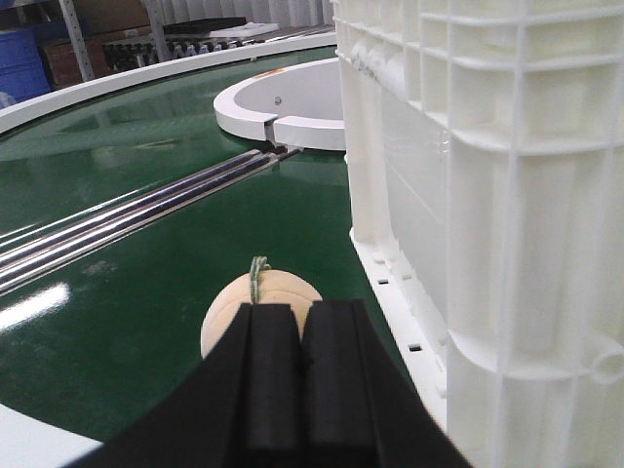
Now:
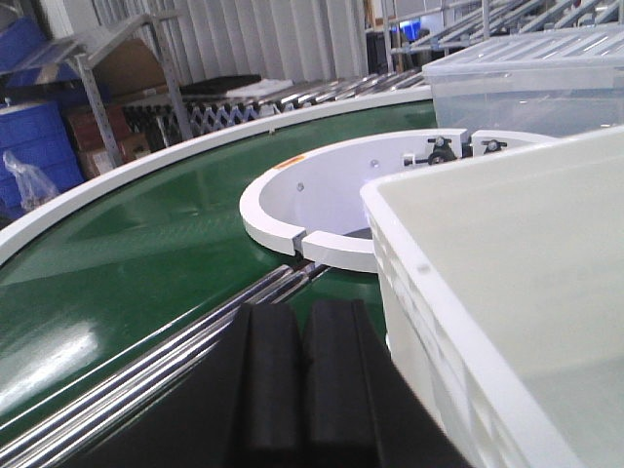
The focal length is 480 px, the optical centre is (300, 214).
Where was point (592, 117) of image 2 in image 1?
hidden
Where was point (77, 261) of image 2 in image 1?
[44, 149]
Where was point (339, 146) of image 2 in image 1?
[320, 62]
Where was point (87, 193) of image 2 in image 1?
[59, 99]
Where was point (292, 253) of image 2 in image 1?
[264, 138]
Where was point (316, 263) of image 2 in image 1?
[287, 147]
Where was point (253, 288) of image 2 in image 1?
[223, 165]
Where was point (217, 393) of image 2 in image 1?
on the gripper
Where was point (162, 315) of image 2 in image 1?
[128, 184]
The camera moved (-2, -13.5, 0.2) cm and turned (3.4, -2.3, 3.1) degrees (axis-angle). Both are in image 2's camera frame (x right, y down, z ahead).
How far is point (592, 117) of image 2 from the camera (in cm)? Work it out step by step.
Match in image 1: hidden, so can't triangulate
Estimated depth ≈ 94.9 cm
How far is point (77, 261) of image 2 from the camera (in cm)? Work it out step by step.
Match in image 1: (44, 149)
Lens distortion: small
With the camera's turn undone = (44, 149) rotated by (-3.4, 2.3, -3.1) degrees = (67, 192)
Disparity in y = 192 − 261 = -69 px
Pixels from centre = 192 − 214 = -22 px
Depth = (focal length × move down − pixels from centre × move ahead) ÷ disparity = (480 × (-13.5) − (-22) × 0.2) ÷ (-69) = (-6480 − (-4.4)) ÷ (-69) = -6475.6 ÷ (-69) = 93.8 cm
